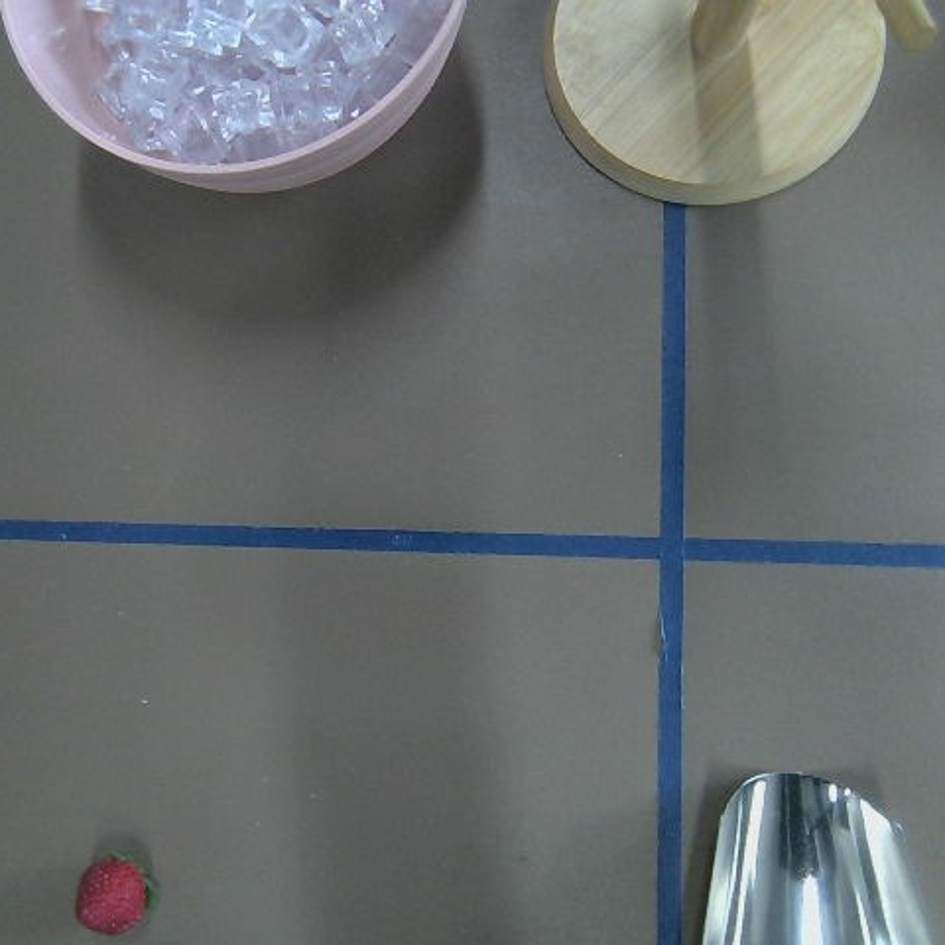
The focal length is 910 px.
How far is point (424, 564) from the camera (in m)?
0.42
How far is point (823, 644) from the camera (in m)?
0.39
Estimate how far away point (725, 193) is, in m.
0.41
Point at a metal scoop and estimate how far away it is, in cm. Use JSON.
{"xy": [812, 871], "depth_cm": 36.9}
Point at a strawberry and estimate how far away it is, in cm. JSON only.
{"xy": [117, 890], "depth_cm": 40.2}
